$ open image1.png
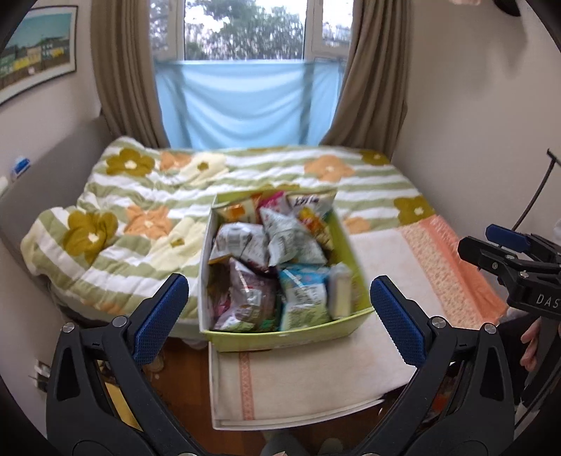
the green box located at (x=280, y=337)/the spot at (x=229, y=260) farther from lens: the spot at (x=229, y=260)
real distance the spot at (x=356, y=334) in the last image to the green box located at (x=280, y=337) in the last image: 19 centimetres
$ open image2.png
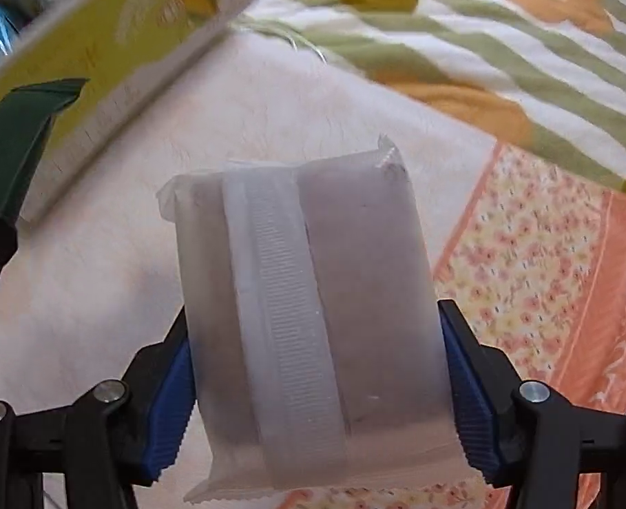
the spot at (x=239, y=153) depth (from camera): 30 centimetres
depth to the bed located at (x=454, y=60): 55 centimetres
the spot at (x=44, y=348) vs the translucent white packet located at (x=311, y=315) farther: the spot at (x=44, y=348)
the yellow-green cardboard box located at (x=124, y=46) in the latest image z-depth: 25 centimetres
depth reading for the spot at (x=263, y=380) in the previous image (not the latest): 29 centimetres
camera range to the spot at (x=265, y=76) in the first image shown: 128 centimetres
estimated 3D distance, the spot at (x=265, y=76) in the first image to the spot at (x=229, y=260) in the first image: 141 centimetres
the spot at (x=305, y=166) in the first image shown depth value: 119 centimetres
